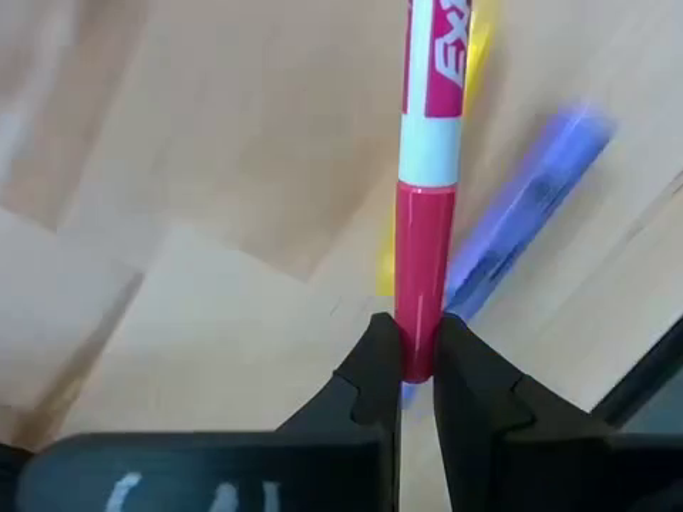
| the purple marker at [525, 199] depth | 145 mm |
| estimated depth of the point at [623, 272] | 171 mm |
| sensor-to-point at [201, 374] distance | 171 mm |
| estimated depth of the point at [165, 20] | 125 mm |
